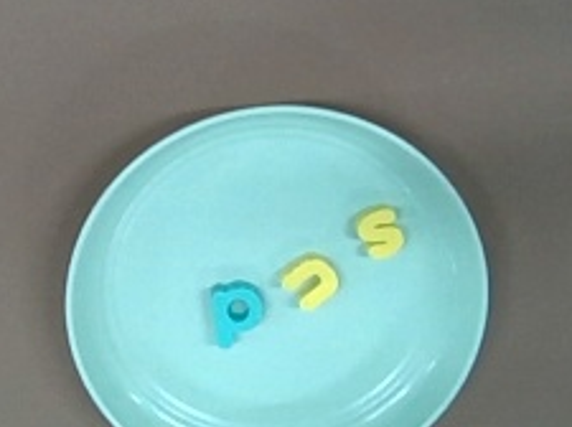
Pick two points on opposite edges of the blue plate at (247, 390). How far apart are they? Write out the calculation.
True size ≈ 19.8 cm
Opposite edges: (67, 298), (486, 298)
Size in the image = 486 - 67 = 419 px
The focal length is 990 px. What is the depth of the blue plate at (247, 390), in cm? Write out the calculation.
Depth = focal length * true size / size in the image = 990 * 19.8 / 419 = 46.8 cm
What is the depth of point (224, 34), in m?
0.450
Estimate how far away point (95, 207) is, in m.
0.447
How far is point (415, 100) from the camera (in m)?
0.461
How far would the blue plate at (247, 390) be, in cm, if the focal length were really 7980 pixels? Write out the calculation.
Depth = focal length * true size / size in the image = 7980 * 19.8 / 419 = 377.1 cm
